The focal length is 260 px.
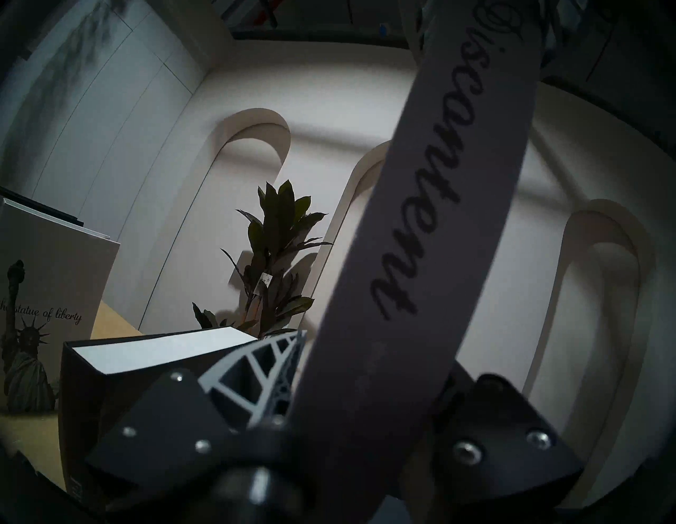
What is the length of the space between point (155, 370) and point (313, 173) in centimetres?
167.1

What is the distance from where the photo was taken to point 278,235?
133.5cm

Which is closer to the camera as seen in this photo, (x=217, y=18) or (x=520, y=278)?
(x=520, y=278)

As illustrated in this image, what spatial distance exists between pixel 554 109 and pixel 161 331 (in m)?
3.302

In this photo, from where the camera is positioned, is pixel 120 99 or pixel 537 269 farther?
pixel 120 99

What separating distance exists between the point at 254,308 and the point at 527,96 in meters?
1.536

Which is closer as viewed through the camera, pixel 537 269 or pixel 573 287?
pixel 537 269

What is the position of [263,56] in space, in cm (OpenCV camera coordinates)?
(-62.5, -182.0, 202.3)

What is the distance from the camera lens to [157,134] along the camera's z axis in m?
1.931

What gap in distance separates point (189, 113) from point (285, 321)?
200.1cm

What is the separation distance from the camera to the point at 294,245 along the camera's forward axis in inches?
59.61

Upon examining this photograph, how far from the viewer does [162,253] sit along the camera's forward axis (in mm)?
1963

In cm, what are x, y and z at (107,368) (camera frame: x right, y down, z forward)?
(-10.2, 4.8, 9.8)

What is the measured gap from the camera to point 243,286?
63.18 inches

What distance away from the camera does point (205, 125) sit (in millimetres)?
1973

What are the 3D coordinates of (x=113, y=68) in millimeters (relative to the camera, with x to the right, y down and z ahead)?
(-1553, -1369, 1340)

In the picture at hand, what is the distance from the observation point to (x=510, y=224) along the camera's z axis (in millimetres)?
1339

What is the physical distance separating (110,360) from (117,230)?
2.495 meters

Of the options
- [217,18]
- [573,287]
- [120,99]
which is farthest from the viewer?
[217,18]

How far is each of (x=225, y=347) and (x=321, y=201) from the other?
1488 millimetres

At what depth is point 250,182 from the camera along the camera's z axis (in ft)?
6.508

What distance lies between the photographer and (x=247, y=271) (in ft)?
4.967

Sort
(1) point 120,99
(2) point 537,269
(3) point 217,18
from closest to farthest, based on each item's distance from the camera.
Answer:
(2) point 537,269
(1) point 120,99
(3) point 217,18
